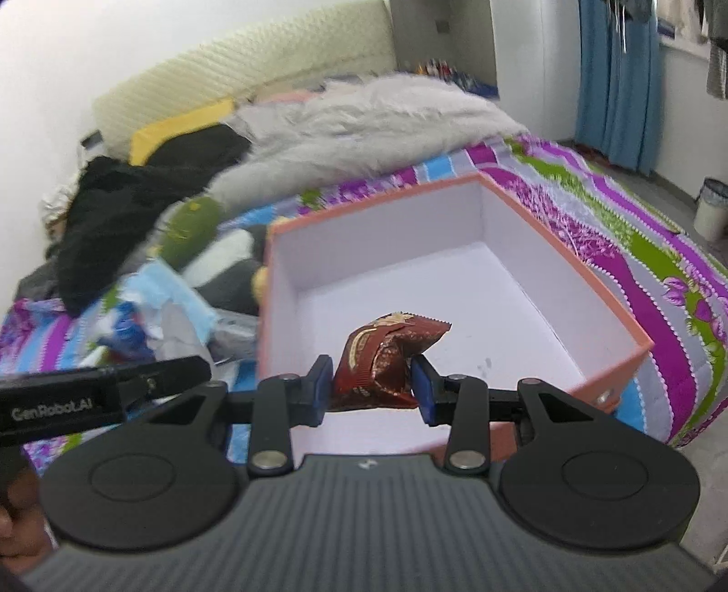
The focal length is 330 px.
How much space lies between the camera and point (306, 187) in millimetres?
680

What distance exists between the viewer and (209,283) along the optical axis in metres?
0.42

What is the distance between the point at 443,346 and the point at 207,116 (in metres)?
1.74

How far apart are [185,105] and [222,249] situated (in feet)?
5.37

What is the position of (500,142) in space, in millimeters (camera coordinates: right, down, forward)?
(333, -353, 768)

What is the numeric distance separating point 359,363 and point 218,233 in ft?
1.42

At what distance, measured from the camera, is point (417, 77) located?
1200 mm

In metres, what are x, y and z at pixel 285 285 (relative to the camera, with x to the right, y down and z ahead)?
(-0.111, 0.006, 0.436)

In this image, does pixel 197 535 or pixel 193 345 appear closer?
pixel 197 535

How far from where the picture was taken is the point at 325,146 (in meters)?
0.71

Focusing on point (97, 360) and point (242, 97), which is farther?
point (242, 97)

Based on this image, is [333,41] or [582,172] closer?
[582,172]

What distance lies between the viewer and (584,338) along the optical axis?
292 millimetres

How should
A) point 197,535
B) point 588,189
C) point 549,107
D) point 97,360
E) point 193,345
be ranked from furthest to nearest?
point 549,107 > point 588,189 > point 97,360 > point 193,345 > point 197,535

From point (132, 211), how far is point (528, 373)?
0.78 metres

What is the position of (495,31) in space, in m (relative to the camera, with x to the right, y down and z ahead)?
(0.667, -1.327, 1.345)

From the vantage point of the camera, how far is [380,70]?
1.72m

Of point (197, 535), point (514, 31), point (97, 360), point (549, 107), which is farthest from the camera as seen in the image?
point (549, 107)

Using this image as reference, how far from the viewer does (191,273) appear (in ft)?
1.45

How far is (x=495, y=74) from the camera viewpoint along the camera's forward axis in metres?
1.53

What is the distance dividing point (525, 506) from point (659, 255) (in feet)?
1.92

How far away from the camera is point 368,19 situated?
1521mm

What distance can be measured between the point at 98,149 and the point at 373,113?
5.850 ft
